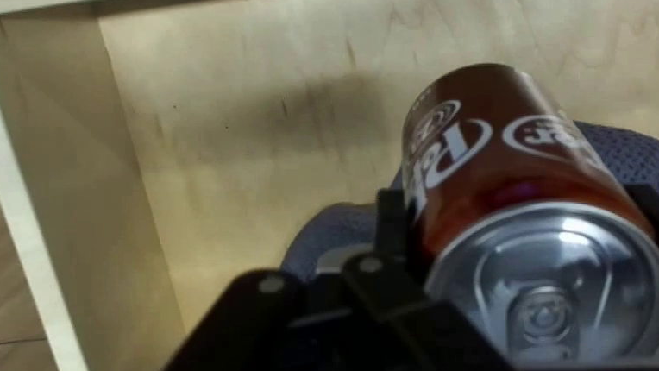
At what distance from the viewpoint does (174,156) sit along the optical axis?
358mm

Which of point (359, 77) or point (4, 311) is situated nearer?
point (359, 77)

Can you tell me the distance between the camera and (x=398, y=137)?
13.08 inches

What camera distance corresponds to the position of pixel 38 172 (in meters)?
0.29

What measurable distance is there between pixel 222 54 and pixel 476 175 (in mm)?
223

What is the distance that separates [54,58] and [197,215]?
11.1 centimetres

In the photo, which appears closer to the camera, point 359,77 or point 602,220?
point 602,220

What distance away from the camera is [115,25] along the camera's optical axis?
0.34m

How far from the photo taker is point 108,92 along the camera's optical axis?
341 mm

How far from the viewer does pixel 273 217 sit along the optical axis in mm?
360

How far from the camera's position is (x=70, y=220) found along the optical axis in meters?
0.31

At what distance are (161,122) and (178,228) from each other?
0.06 metres

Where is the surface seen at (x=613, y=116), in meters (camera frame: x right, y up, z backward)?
(0.145, 0.035, -0.309)

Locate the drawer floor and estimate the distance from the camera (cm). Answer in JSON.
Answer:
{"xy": [463, 32], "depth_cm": 30.8}

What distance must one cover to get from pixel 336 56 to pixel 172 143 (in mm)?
103

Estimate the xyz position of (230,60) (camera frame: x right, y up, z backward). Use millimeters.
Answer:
(-51, 65, -334)

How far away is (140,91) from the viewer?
0.35 metres

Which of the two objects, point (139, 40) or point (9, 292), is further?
point (9, 292)
